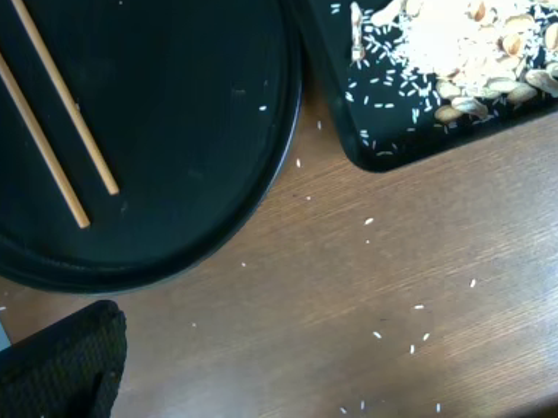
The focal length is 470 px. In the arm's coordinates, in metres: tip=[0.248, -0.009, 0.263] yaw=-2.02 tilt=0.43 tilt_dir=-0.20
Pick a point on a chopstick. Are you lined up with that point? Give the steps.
Chopstick: at (80, 125)
Going straight down, the gripper lands at: (387, 195)
Gap right in the image ≈ -0.253 m
Gap up in the image ≈ 0.052 m
Image right, in the arm's axes = (cos(yaw), sin(yaw)) = (cos(-2.02), sin(-2.02)) = (-0.434, -0.901)
Image up, in the arm's axes = (-sin(yaw), cos(yaw)) = (0.901, -0.434)
Move = gap right × image right + gap up × image up = -0.253 × (-0.434, -0.901) + 0.052 × (0.901, -0.434) = (0.157, 0.205) m
Goal = tip + move = (0.248, -0.009) + (0.157, 0.205) = (0.405, 0.196) m
Length of the move = √(0.157² + 0.205²) = 0.258 m
Lined up (within 0.02 m)? 0.258 ≥ 0.02, so no
